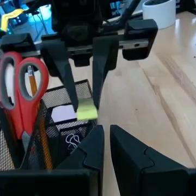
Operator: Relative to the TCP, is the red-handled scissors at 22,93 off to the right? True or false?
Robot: false
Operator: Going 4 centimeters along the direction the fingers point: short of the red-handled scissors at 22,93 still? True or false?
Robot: true
